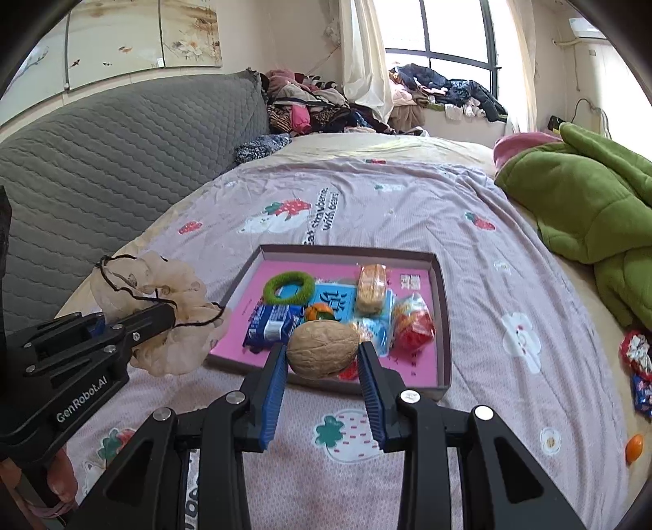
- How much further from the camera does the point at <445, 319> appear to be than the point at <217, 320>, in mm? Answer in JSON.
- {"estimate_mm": 115}
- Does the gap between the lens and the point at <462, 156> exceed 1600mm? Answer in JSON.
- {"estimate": false}
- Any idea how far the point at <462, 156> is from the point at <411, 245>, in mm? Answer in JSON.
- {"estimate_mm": 854}
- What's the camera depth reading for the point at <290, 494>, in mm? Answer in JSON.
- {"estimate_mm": 166}
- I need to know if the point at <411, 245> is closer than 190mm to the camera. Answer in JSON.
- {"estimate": false}
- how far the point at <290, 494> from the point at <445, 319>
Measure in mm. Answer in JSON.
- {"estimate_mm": 255}
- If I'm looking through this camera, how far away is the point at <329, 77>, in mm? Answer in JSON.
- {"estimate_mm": 1825}
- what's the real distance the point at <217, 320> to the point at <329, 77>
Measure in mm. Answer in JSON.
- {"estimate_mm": 2653}
